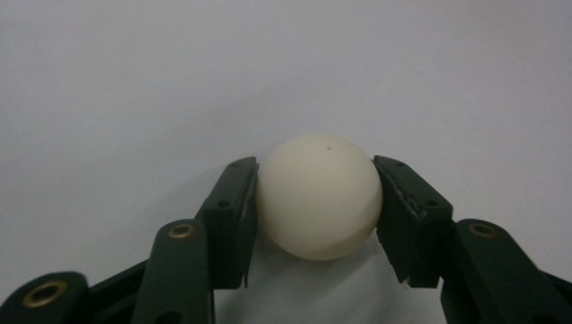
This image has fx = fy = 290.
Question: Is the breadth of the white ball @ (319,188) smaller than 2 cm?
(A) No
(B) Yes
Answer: (A) No

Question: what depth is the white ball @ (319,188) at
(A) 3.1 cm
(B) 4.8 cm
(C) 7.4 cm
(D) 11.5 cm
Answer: (C) 7.4 cm

